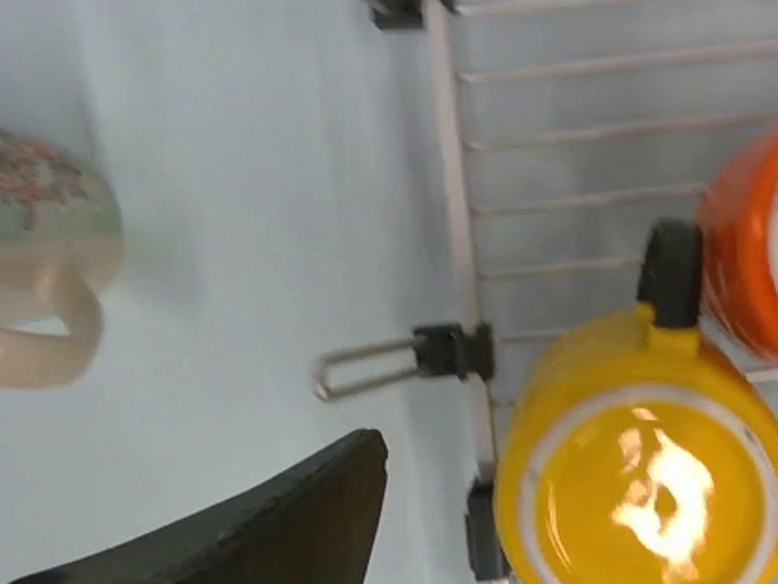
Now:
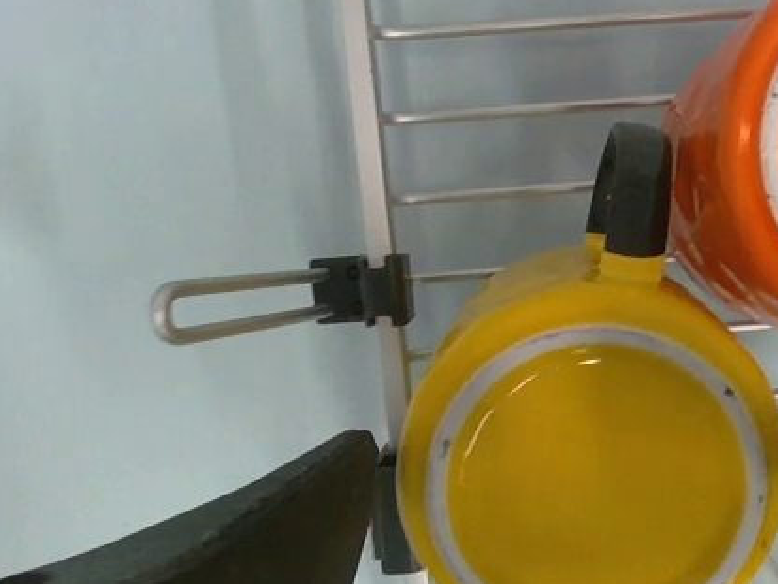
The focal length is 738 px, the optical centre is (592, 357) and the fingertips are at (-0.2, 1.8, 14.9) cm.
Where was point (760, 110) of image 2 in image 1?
[768, 218]
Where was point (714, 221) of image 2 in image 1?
[735, 297]
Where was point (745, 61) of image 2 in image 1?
[756, 179]
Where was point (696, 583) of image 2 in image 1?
[728, 582]
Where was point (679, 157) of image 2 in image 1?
[708, 244]
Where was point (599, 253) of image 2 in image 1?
[648, 326]
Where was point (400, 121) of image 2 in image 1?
[483, 211]
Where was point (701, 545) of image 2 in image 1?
[731, 554]
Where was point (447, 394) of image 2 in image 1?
[533, 438]
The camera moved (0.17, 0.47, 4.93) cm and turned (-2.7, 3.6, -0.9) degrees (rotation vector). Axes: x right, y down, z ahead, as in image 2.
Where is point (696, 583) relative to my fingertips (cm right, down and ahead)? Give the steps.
In image 1: (728, 582)
Lens distortion: small
Corrected for the turn = (728, 582) rotated by (2.7, -3.6, 0.9) degrees = (676, 544)
Shift in y = 544 − 583 = -39 px
Pixels from centre = 544 − 357 = 187 px
Depth = (focal length × move down − pixels from centre × move ahead) / shift = (738 × 0.47 − 187 × 4.93) / (-39) = (346.86 − 921.91) / (-39) = -575.05 / (-39) = 14.7 cm
Right of the camera = (x − centre x) × depth / focal length = (696 − 592) × 14.7 / 738 = 2.1 cm
Down from the camera = (y − centre y) × depth / focal length = (583 − 357) × 14.7 / 738 = 4.5 cm
Offset = (right, down, depth) − fingertips = (2.1, 4.5, 14.7) − (-0.2, 1.8, 14.9) = (2.3, 2.7, -0.2) cm
Between the fingers? maybe
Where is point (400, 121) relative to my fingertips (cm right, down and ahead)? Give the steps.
In image 1: (483, 211)
Lens distortion: small
Corrected for the turn = (483, 211) rotated by (2.7, -3.6, 0.9) degrees = (436, 170)
Shift in y = 170 − 121 = 49 px
Pixels from centre = 170 − 357 = -187 px
Depth = (focal length × move down − pixels from centre × move ahead) / shift = (738 × 0.47 − (-187) × 4.93) / 49 = (346.86 − (-921.91)) / 49 = 1268.77 / 49 = 25.9 cm
Right of the camera = (x − centre x) × depth / focal length = (400 − 592) × 25.9 / 738 = -6.7 cm
Down from the camera = (y − centre y) × depth / focal length = (121 − 357) × 25.9 / 738 = -8.3 cm
Offset = (right, down, depth) − fingertips = (-6.7, -8.3, 25.9) − (-0.2, 1.8, 14.9) = (-6.5, -10.1, 11.0) cm
Between the fingers? no
